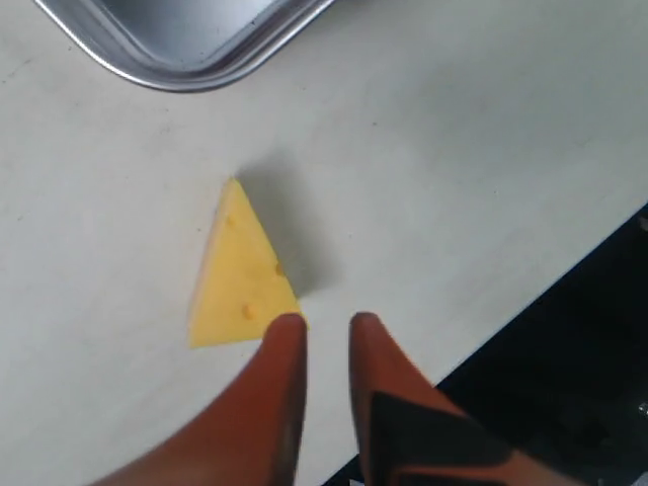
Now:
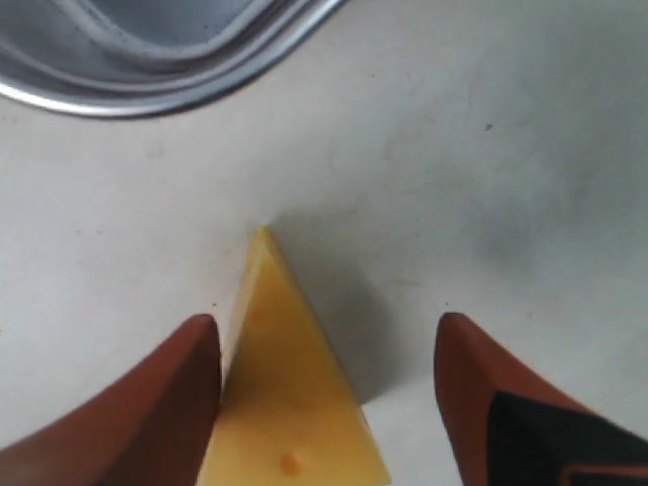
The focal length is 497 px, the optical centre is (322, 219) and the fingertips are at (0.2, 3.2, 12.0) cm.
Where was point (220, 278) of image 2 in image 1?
[202, 212]
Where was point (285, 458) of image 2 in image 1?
[245, 307]
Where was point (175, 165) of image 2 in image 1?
[178, 139]
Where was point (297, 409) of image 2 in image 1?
[252, 278]
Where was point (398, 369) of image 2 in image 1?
[318, 277]
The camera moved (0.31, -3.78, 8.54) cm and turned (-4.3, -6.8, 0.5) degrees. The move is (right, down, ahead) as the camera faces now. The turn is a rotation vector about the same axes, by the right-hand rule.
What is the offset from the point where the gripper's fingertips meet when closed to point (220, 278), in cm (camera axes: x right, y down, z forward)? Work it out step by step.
In image 1: (202, 212)
Lens distortion: small
Corrected for the turn = (202, 212) rotated by (4.3, 6.8, -0.5) degrees = (262, 176)
Disparity in y = 176 - 278 = -102 px
Pixels from centre = 176 - 219 = -43 px
Depth = (focal length × move down - pixels from centre × move ahead) / disparity = (497 × (-3.78) - (-43) × 8.54) / (-102) = (-1878.66 - (-367.22)) / (-102) = -1511.44 / (-102) = 14.8 cm
Right of the camera = (x - centre x) × depth / focal length = (220 - 322) × 14.8 / 497 = -3.0 cm
Down from the camera = (y - centre y) × depth / focal length = (278 - 219) × 14.8 / 497 = 1.8 cm
From the fingertips = (right, down, depth) - fingertips = (-3.0, 1.8, 14.8) - (0.2, 3.2, 12.0) = (-3.2, -1.4, 2.8) cm
Would closing now pinch that exact spot? no
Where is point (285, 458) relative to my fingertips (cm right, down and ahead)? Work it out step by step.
In image 1: (245, 307)
Lens distortion: small
Corrected for the turn = (245, 307) rotated by (4.3, 6.8, -0.5) degrees = (306, 269)
Disparity in y = 269 - 458 = -189 px
Pixels from centre = 269 - 219 = 50 px
Depth = (focal length × move down - pixels from centre × move ahead) / disparity = (497 × (-3.78) - 50 × 8.54) / (-189) = (-1878.66 - 427) / (-189) = -2305.66 / (-189) = 12.2 cm
Right of the camera = (x - centre x) × depth / focal length = (285 - 322) × 12.2 / 497 = -0.9 cm
Down from the camera = (y - centre y) × depth / focal length = (458 - 219) × 12.2 / 497 = 5.9 cm
From the fingertips = (right, down, depth) - fingertips = (-0.9, 5.9, 12.2) - (0.2, 3.2, 12.0) = (-1.1, 2.7, 0.2) cm
Would closing now pinch that exact spot? no
